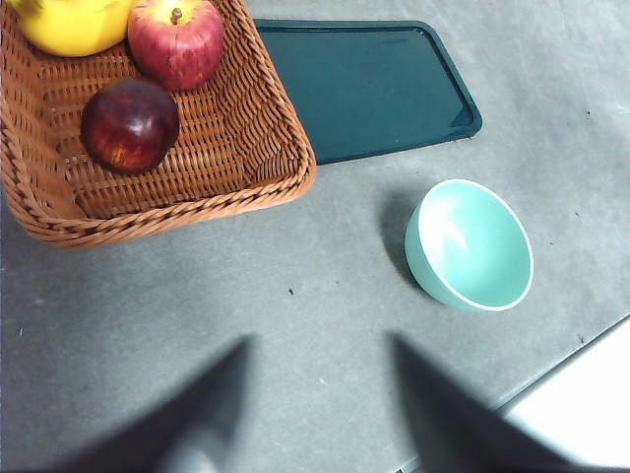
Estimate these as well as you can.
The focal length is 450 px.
Is the apple near (178,41) neither right of the centre nor in the exact middle of the photo? -> yes
Would the basket near (198,177) have to move leftward in the picture to reach its centre? -> no
